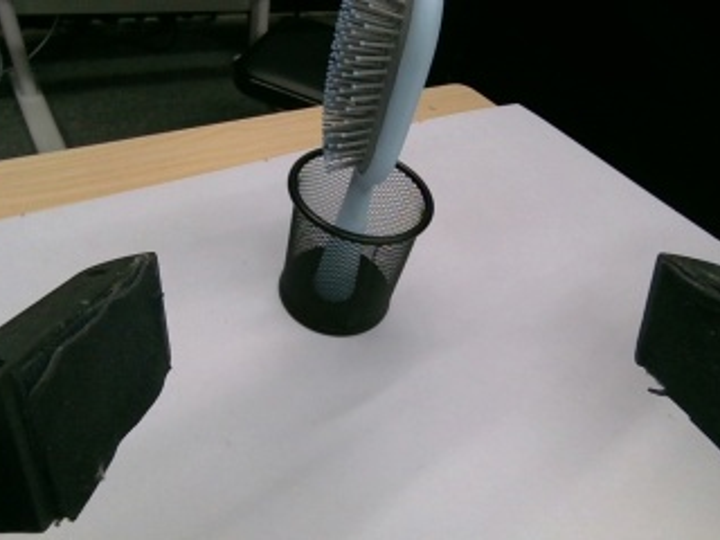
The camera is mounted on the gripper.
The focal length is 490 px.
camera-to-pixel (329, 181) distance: 33.1 centimetres
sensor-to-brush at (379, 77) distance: 22.5 centimetres
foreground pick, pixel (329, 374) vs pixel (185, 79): pixel (329, 374)
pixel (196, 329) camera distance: 32.4 centimetres
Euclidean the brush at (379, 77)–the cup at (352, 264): 10.8 centimetres
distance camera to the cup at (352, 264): 29.0 centimetres
